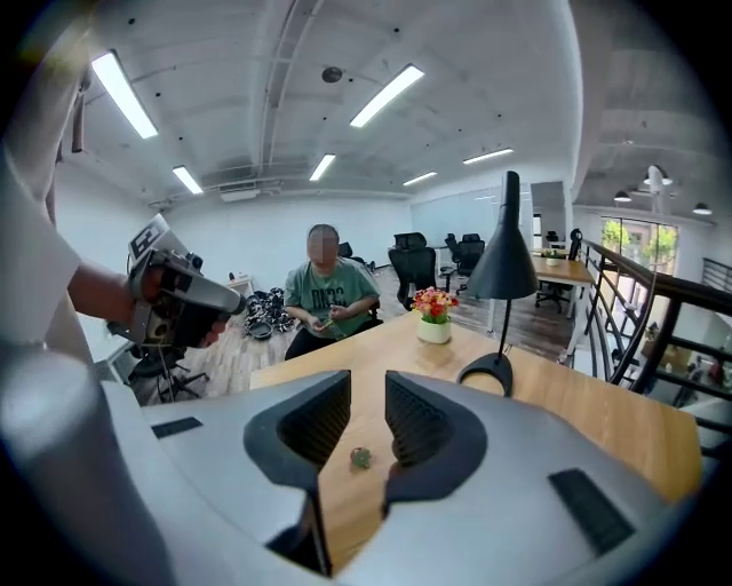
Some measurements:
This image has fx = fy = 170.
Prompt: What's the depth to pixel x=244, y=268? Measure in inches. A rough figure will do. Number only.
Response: 152

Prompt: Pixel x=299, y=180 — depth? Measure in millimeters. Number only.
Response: 4062

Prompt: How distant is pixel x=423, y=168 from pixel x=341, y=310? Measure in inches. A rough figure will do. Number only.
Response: 227

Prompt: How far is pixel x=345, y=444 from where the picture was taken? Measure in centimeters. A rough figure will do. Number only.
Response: 29

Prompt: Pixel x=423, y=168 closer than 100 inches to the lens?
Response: no

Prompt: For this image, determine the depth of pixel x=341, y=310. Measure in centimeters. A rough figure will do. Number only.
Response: 103

